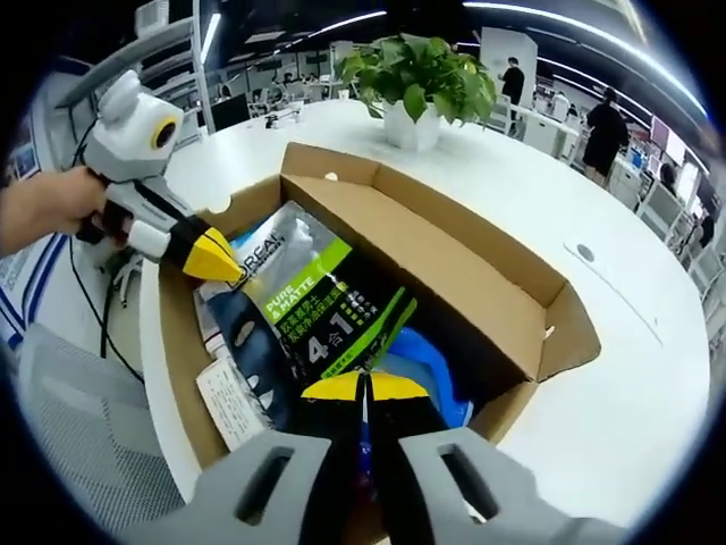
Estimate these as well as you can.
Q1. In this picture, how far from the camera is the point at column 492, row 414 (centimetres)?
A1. 9.0

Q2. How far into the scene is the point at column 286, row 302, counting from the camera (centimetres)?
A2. 15.6

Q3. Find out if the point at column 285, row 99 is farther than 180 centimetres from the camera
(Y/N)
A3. Y

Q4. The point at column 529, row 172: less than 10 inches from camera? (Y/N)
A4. N

